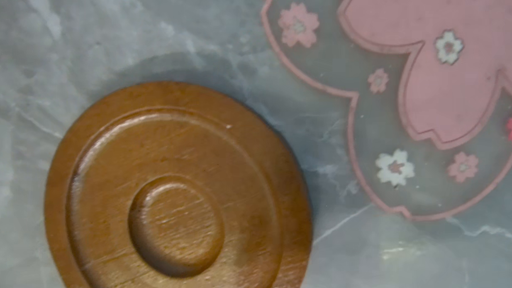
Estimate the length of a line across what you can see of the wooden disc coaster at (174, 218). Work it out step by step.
Actual span ≈ 10.9 cm
Opposite edges: (45, 222), (310, 216)
Span in the image = √((310 - 45)² + (222 - 216)²) = 265 px
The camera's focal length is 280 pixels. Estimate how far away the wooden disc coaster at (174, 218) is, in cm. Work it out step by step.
Depth = focal length · actual span / span in the image = 280 · 10.9 / 265 = 11.5 cm
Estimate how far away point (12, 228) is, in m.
0.13
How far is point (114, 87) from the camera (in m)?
0.11
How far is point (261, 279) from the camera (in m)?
0.12
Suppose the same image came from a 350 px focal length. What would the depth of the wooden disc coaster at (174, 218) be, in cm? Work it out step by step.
Depth = focal length · actual span / span in the image = 350 · 10.9 / 265 = 14.4 cm
